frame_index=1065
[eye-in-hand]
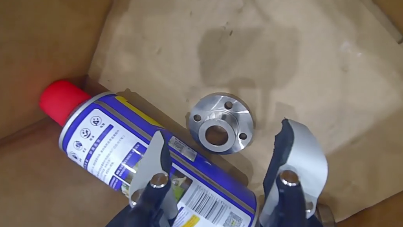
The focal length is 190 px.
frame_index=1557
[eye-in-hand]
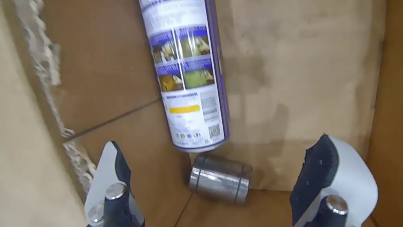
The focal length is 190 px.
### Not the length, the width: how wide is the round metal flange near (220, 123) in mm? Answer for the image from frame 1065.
50 mm.

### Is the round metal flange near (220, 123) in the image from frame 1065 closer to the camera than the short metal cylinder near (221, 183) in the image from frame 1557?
Yes.

